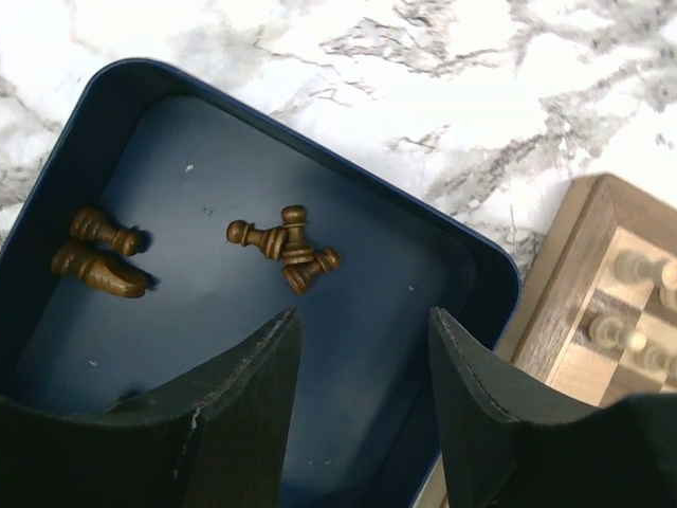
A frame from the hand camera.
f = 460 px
Input: Is it more than 500 mm from the camera to the spot at <398, 224>?
Output: No
Input: Is it more than 60 mm from the camera to the spot at <509, 377>?
Output: Yes
Input: Is it more than 400 mm from the camera to the spot at <502, 189>?
Output: No
Input: Is it more than 100 mm from the camera to the spot at <592, 347>?
Output: Yes
Input: Is it more than 80 mm from the camera to the spot at <543, 418>?
Output: No
Input: Is it more than 100 mm from the camera to the spot at <146, 232>?
Output: Yes
